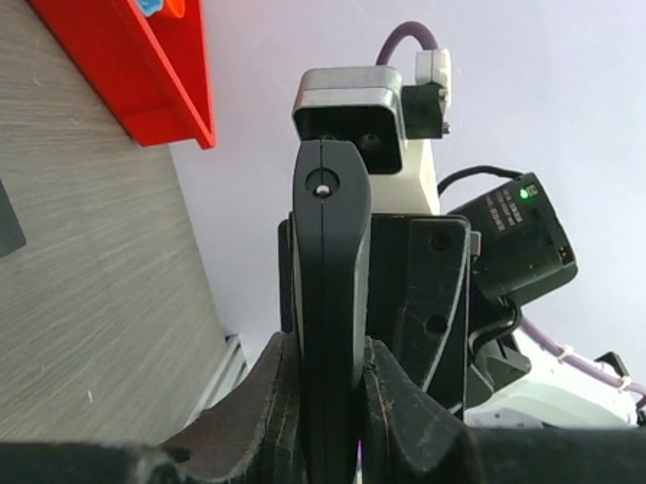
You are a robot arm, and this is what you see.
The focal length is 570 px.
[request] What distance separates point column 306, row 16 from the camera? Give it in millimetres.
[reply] It's 737 mm away.
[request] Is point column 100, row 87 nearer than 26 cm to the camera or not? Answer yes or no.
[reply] no
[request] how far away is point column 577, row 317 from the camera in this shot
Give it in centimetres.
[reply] The camera is 78.1 cm from point column 577, row 317.
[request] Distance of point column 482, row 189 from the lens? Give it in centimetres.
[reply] Roughly 76.2 cm from the viewpoint.
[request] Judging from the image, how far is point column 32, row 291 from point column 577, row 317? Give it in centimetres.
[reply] About 69.2 cm, straight-line.
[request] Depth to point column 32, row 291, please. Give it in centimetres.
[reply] About 35.6 cm from the camera.
